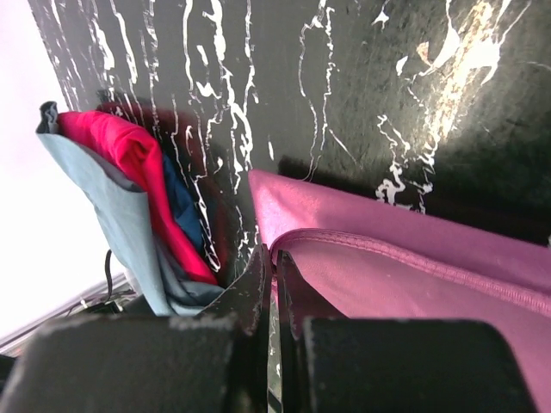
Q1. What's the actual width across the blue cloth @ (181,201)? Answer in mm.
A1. To fit around the blue cloth @ (181,201), the fingers should spread 20 millimeters.

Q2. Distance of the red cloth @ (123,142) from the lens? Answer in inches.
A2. In this image, the depth of the red cloth @ (123,142) is roughly 10.3 inches.

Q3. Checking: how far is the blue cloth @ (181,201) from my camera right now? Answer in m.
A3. The z-distance from the camera to the blue cloth @ (181,201) is 0.291 meters.

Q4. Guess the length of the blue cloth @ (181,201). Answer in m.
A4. The span of the blue cloth @ (181,201) along its longest direction is 0.094 meters.

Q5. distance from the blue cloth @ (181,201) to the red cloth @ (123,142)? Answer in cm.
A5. The distance of the blue cloth @ (181,201) from the red cloth @ (123,142) is about 6.6 centimeters.

